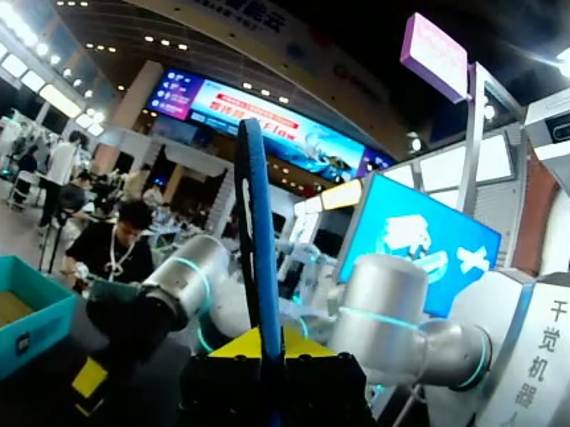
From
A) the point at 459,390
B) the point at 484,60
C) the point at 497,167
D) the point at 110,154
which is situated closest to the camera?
the point at 459,390

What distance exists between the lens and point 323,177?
21.987ft

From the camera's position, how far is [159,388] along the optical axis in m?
0.625

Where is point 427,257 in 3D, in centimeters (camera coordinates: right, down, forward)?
(85.2, 25.5, 150.1)

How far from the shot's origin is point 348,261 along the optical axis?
151.5 centimetres

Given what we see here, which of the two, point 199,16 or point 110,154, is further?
point 110,154

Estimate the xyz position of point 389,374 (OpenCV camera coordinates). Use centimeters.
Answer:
(14.1, 21.4, 31.0)

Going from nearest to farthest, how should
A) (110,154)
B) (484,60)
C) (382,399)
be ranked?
(382,399), (484,60), (110,154)

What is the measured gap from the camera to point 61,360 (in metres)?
0.482

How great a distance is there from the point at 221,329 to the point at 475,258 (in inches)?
67.28

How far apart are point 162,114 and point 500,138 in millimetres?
6807

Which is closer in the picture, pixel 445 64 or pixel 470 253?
pixel 470 253

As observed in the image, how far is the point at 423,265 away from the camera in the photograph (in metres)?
1.498

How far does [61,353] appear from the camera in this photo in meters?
0.505

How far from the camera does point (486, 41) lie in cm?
232.6

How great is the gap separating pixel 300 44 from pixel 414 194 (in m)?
4.570

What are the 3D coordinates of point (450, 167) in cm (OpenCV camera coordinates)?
(207.1, -58.7, 304.0)

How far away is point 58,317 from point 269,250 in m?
0.802

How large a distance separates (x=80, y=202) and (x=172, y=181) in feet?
14.148

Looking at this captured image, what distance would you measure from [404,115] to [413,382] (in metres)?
6.137

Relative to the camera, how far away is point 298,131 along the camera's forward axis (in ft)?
21.203

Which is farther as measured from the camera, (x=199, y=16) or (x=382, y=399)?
(x=199, y=16)

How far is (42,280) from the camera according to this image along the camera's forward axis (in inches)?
23.80
